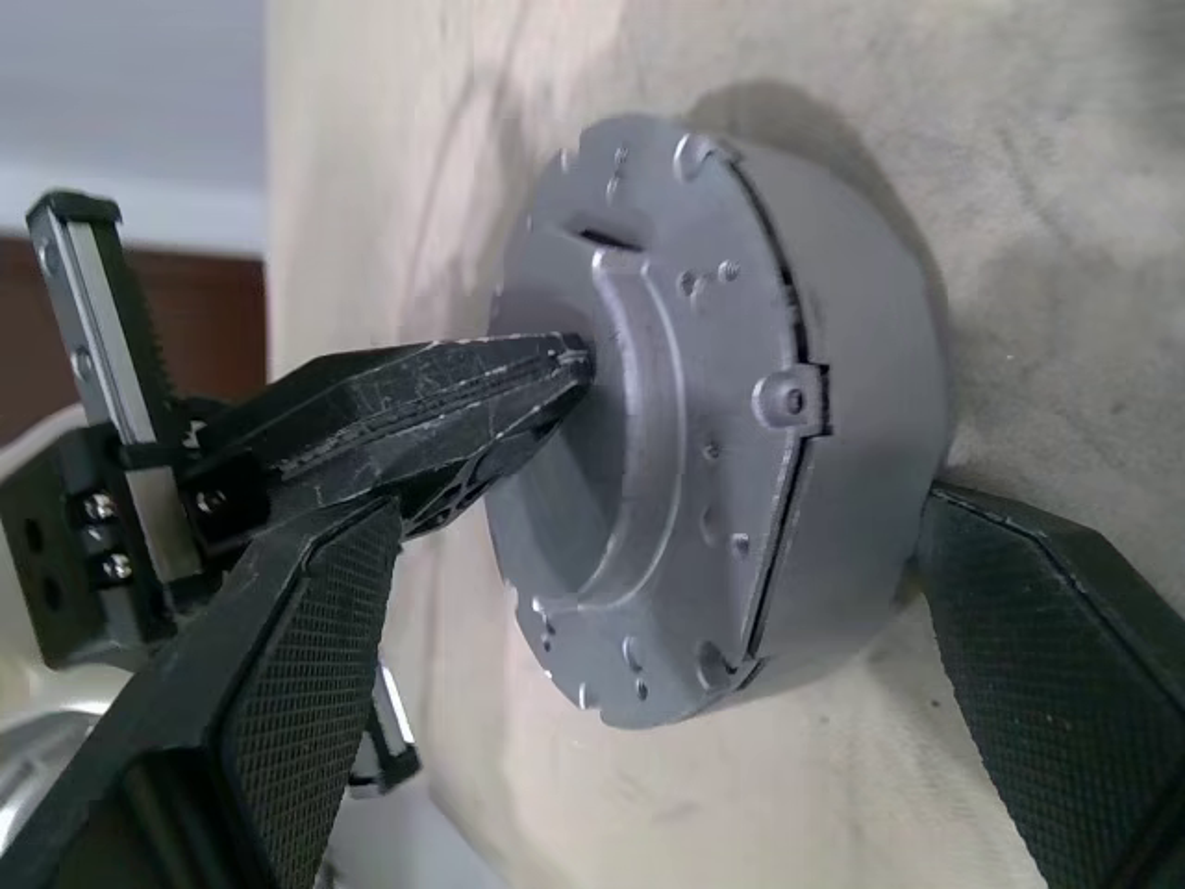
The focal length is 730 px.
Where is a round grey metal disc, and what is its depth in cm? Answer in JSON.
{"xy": [643, 536], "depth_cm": 10.4}
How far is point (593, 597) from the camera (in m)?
0.114
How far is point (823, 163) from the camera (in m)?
0.102
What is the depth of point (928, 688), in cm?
9.8
